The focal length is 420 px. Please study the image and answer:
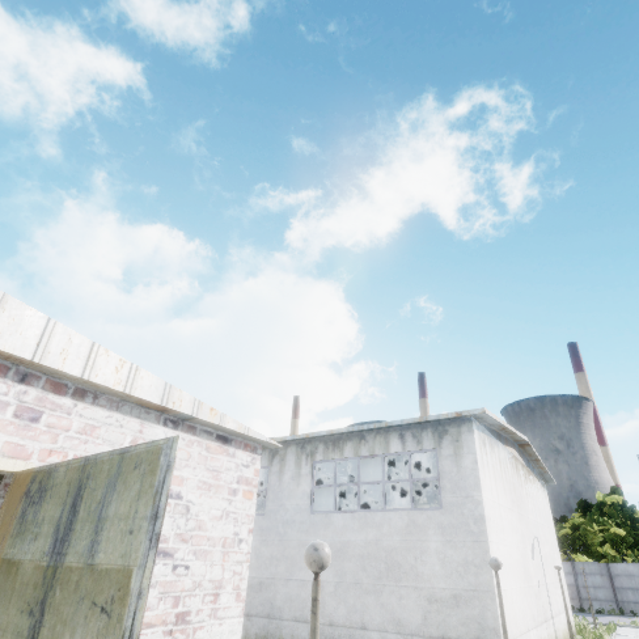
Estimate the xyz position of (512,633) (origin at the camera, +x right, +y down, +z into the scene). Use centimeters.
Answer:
(609, 989, 1276)

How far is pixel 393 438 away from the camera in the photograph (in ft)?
53.8

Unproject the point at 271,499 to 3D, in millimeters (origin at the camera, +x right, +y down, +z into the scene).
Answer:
(-2040, 7987, 18379)

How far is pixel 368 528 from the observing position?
1538 cm

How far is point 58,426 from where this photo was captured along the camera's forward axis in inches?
186

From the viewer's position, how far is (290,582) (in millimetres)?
16197

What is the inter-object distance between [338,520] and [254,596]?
186 inches

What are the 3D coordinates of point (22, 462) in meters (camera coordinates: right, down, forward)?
(-2.99, 1.47, 4.35)

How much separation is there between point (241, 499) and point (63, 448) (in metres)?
2.87

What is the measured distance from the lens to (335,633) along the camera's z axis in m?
14.4

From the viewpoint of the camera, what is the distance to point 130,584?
7.94 ft

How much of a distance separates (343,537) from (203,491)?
11610 mm

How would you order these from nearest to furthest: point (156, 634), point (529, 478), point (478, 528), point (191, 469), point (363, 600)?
point (156, 634), point (191, 469), point (478, 528), point (363, 600), point (529, 478)

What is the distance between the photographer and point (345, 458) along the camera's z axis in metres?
17.3

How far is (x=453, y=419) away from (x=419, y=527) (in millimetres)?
3938

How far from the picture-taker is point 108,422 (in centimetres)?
519

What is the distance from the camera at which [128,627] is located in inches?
89.5

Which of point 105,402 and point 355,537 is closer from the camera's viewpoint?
point 105,402

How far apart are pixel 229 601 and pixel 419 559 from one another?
33.2 feet

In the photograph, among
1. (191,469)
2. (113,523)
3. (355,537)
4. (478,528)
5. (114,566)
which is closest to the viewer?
(114,566)

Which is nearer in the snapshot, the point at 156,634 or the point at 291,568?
the point at 156,634

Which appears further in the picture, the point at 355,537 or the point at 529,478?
the point at 529,478

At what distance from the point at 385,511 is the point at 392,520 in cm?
43
